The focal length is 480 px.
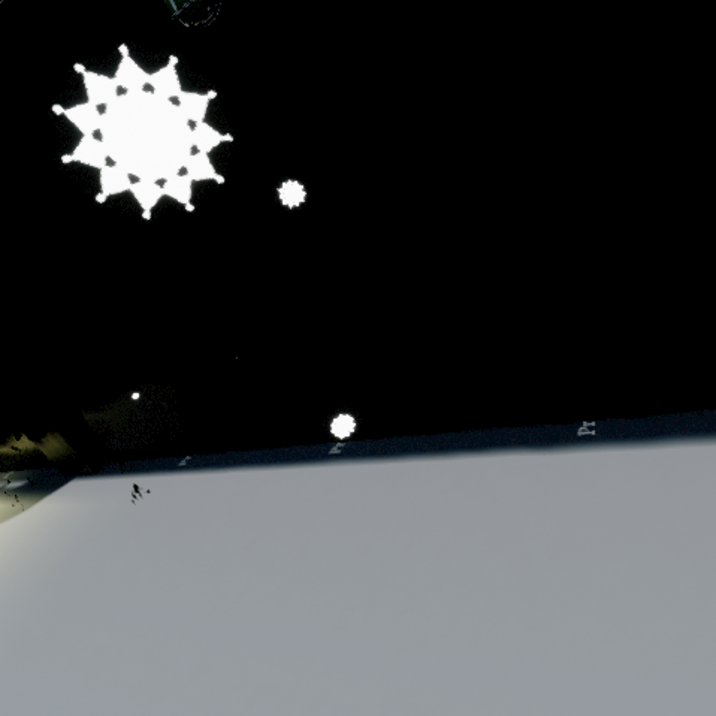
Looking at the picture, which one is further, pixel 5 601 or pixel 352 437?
pixel 5 601

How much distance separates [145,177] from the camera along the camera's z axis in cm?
61

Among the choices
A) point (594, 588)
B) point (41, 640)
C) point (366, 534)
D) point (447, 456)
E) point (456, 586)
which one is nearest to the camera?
point (594, 588)

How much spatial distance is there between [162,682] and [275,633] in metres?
0.97

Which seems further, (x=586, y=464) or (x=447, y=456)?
(x=447, y=456)

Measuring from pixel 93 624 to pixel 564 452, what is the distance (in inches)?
180

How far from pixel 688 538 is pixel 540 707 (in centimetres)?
132

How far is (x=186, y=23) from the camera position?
124 inches

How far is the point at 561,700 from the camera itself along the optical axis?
2.58 metres

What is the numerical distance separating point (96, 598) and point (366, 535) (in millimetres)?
2997

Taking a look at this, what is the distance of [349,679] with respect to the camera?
3.17m

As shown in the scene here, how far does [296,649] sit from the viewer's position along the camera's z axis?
352cm

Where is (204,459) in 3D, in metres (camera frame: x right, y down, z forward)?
(-2.02, 1.32, 6.48)

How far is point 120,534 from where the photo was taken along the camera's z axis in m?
5.85

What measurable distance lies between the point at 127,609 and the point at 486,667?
11.3ft

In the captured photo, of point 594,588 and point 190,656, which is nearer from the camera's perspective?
point 594,588

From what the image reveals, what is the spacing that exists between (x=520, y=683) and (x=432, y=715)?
20.7 inches

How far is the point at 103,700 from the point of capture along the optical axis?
155 inches

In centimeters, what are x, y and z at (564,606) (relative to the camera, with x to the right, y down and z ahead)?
(125, 148, 294)

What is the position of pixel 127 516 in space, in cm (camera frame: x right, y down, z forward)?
(-283, 193, 612)

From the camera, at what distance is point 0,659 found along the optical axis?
16.0ft

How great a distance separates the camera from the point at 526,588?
10.3 feet

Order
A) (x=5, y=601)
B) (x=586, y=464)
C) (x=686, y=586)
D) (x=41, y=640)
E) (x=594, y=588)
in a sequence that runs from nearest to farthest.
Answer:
(x=686, y=586)
(x=594, y=588)
(x=586, y=464)
(x=41, y=640)
(x=5, y=601)
